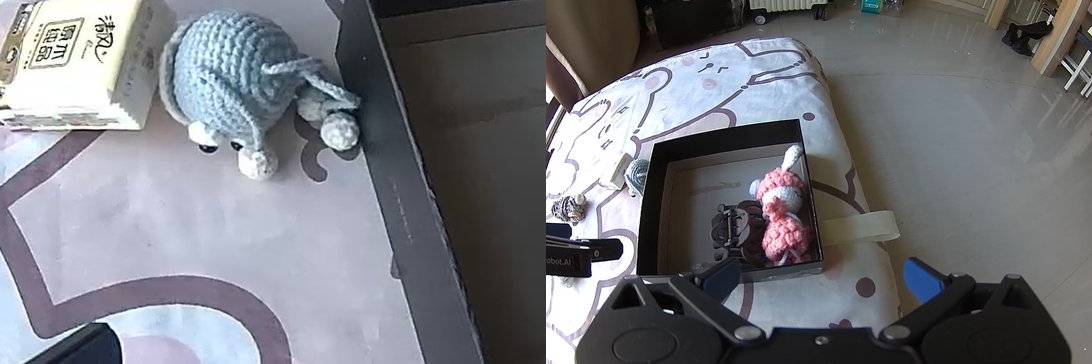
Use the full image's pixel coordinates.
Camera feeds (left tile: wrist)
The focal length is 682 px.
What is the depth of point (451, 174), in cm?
27.8
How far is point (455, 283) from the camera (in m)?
0.197
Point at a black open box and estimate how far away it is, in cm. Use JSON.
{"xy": [421, 181], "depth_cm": 20.9}
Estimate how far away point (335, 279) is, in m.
0.261
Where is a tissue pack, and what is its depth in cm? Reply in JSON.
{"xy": [78, 57], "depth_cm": 24.2}
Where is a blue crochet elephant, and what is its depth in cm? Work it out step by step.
Pixel: (238, 80)
Endpoints: (211, 153), (298, 48)
Size in pixels = √((298 − 211)² + (153 − 48)²) = 136 px
True size ≈ 5.1 cm
Depth = focal length × true size / size in pixels = 682 × 5.1 / 136 = 25.6 cm
